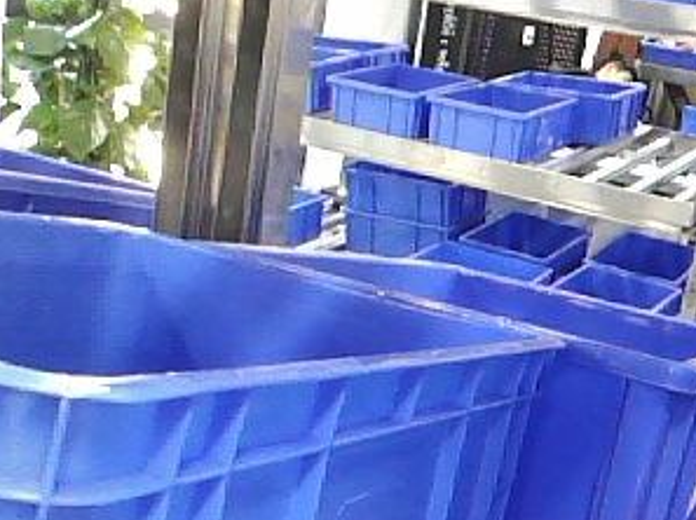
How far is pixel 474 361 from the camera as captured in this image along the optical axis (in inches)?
19.93

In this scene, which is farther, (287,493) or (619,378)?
(619,378)

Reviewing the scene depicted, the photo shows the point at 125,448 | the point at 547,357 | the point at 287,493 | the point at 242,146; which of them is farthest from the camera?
the point at 242,146

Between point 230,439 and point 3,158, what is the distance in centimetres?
96.2

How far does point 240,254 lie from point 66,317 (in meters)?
0.107

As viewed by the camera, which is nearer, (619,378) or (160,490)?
(160,490)

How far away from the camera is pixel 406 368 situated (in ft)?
1.422

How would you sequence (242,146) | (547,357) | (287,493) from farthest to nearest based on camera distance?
(242,146)
(547,357)
(287,493)

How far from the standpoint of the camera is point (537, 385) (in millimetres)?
639

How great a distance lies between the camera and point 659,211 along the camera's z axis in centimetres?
231.2

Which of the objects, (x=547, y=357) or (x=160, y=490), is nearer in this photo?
(x=160, y=490)

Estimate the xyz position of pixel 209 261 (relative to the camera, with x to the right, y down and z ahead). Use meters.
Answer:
(-0.082, 0.001, 0.709)

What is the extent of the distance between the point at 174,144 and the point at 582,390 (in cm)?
46.7

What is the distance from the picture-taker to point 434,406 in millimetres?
484

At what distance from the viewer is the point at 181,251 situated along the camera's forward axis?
0.718m

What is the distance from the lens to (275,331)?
0.688 metres

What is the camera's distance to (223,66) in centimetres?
97.4

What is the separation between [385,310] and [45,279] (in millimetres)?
195

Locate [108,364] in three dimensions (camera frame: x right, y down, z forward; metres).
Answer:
(-0.145, 0.064, 0.724)

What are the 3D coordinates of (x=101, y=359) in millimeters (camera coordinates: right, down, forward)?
(-148, 61, 722)

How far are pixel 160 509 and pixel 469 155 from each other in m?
2.135

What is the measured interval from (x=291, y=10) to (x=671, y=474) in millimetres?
509

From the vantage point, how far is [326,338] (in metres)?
0.674
